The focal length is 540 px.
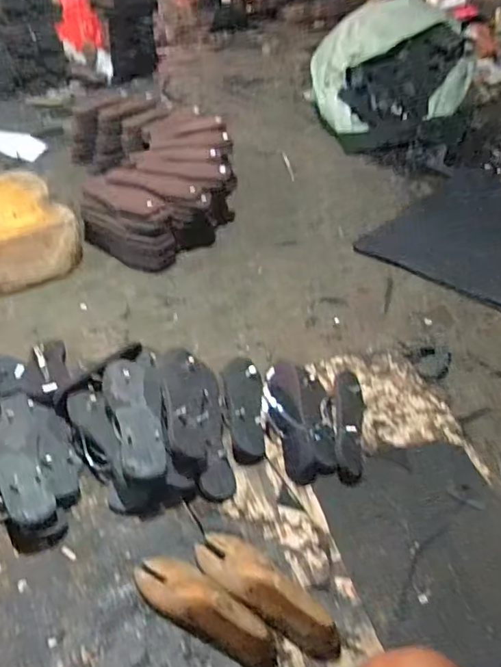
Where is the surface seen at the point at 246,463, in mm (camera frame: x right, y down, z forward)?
(-8, 238, 965)

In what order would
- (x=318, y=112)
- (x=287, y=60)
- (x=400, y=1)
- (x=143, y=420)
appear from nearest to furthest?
(x=143, y=420)
(x=400, y=1)
(x=318, y=112)
(x=287, y=60)

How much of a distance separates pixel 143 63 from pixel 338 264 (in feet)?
4.691

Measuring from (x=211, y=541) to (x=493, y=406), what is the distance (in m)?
0.621

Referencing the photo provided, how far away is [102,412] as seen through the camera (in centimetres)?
94.4

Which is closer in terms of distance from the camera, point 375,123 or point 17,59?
point 375,123

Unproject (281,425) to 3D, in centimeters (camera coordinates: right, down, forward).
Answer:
(5.7, 17.0, 97.5)

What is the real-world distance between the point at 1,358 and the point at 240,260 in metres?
0.644

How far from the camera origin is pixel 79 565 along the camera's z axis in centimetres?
81.1

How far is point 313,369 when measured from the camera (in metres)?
1.138

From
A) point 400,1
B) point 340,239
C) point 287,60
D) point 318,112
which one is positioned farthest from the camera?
point 287,60

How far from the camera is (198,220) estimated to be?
4.681 feet

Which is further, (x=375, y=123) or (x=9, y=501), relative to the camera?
(x=375, y=123)

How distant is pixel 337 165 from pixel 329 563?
130.6 cm

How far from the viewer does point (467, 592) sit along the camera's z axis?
785 millimetres

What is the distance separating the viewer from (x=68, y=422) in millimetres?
950

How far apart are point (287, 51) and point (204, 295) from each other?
1756mm

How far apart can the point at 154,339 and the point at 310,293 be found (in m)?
0.403

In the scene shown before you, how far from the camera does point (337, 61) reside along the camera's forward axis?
1.879m

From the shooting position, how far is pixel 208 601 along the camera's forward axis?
71.5 cm

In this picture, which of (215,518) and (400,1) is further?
(400,1)

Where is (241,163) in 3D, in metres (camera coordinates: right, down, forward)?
(-0.034, -0.595, 1.926)

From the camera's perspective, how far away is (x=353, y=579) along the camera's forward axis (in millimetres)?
810
